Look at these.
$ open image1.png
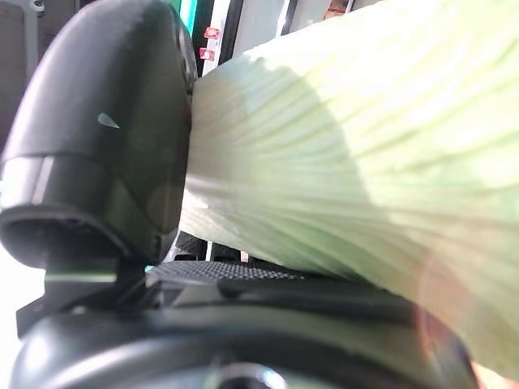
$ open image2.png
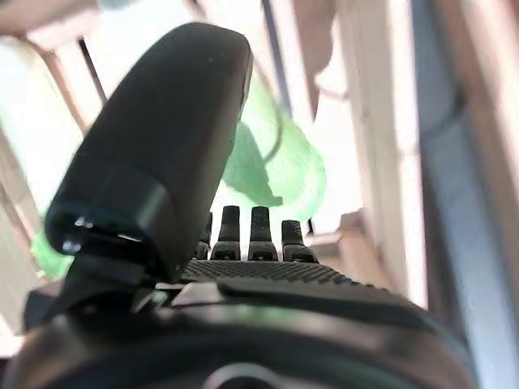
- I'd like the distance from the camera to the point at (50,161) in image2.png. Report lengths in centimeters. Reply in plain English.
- By my estimate, the point at (50,161) in image2.png is 31.0 cm from the camera.
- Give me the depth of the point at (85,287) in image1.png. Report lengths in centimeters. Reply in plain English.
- The camera is separated from the point at (85,287) in image1.png by 5.3 cm.
